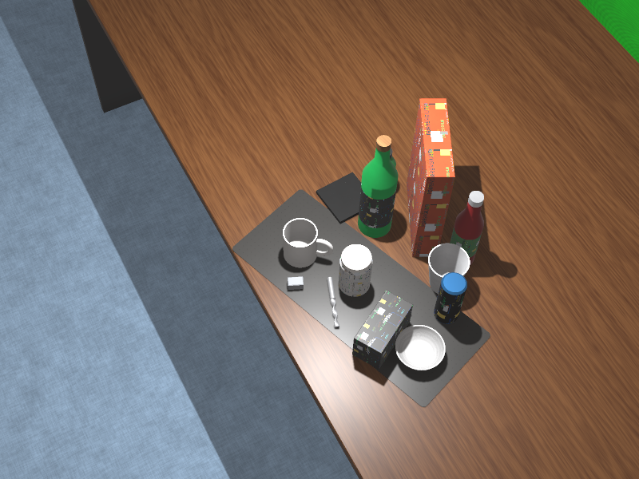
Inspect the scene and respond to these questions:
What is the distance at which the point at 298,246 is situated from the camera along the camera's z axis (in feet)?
6.611

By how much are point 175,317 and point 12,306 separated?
474mm

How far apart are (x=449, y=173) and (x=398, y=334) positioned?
1.165ft

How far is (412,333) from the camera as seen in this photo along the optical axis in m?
1.986

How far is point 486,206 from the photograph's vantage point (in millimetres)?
2182

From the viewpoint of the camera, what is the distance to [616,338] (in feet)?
6.576

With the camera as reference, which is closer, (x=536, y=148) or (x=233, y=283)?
(x=536, y=148)

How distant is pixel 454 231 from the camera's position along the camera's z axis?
200.7cm

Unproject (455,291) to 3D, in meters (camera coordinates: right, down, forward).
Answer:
(0.273, 0.105, 1.904)

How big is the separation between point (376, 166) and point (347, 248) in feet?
0.596

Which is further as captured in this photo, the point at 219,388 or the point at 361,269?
the point at 219,388

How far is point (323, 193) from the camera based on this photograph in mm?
2181

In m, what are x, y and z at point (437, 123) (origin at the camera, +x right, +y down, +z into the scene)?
(0.239, -0.236, 1.925)

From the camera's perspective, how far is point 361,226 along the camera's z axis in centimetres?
212.2

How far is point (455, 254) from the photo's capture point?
202.9cm

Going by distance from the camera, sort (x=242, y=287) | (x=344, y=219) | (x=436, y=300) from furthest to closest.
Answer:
1. (x=242, y=287)
2. (x=344, y=219)
3. (x=436, y=300)

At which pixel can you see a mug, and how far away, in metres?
(302, 243), 2.114 metres

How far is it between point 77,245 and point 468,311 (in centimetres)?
134.2
